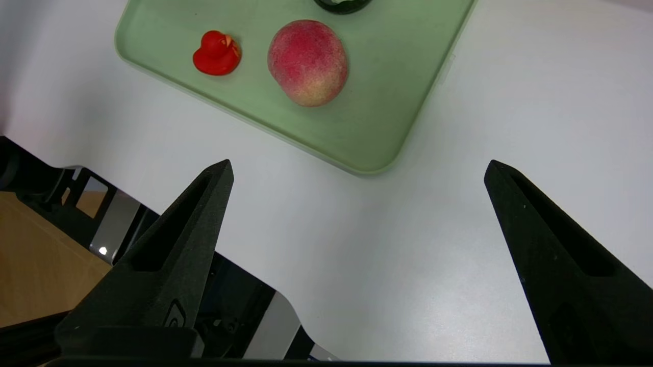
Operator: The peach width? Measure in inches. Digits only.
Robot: 2.6
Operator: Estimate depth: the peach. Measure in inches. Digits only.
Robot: 10.8
